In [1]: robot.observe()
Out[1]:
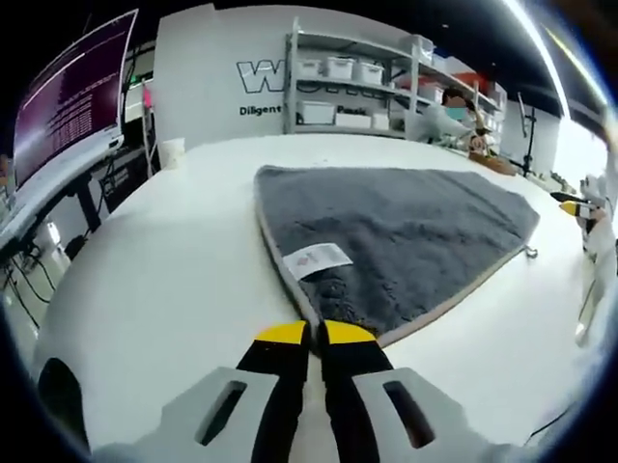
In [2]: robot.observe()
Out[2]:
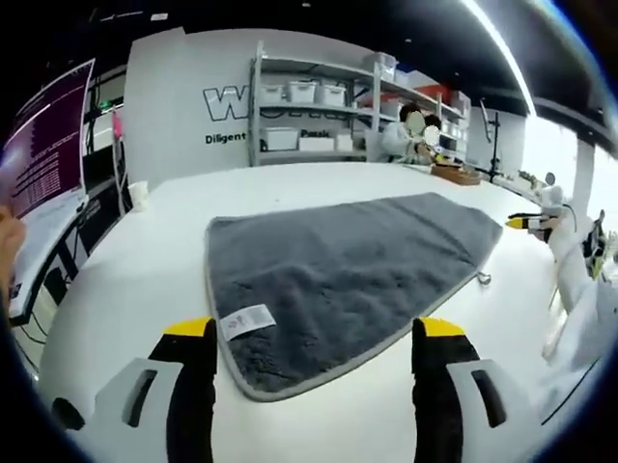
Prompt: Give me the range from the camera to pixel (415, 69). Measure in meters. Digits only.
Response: 2.883

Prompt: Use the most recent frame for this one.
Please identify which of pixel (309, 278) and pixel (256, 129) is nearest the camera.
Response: pixel (309, 278)

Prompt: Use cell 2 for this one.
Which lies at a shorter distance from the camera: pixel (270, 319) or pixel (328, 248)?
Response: pixel (270, 319)

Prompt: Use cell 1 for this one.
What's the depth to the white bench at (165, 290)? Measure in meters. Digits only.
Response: 0.140

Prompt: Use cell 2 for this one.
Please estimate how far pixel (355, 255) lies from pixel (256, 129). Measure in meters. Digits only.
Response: 2.008

